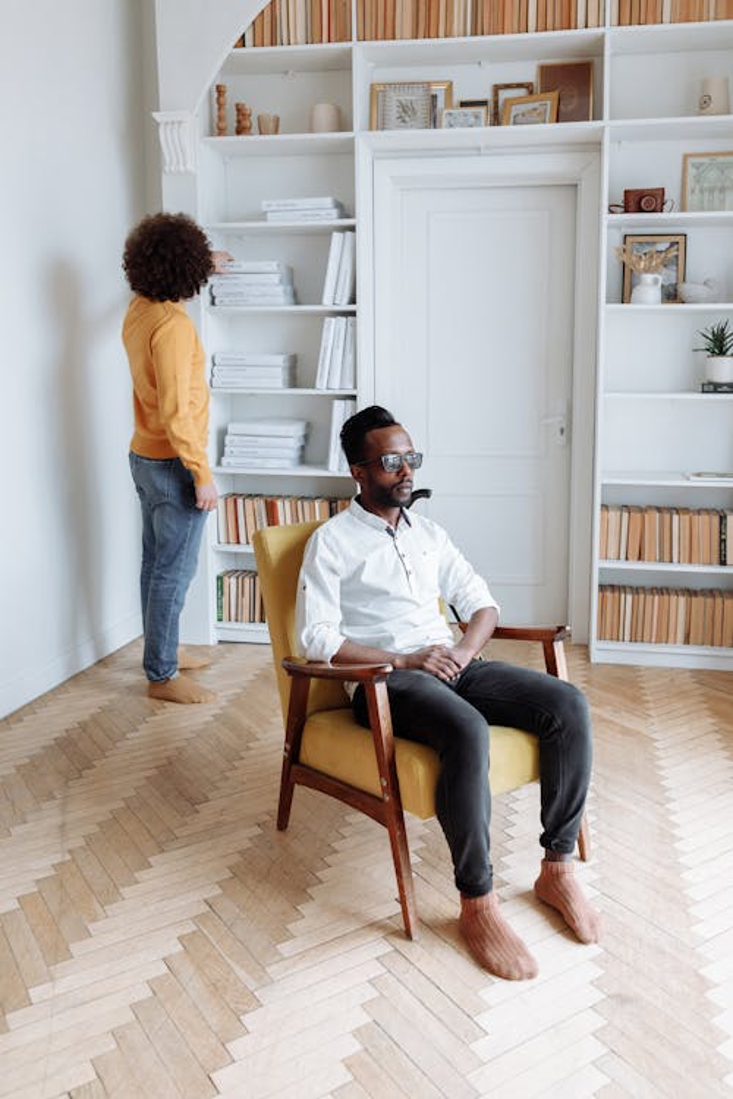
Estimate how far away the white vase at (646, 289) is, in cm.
437.5
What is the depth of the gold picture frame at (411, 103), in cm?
452.3
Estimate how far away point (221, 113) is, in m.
4.641
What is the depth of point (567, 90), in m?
4.438
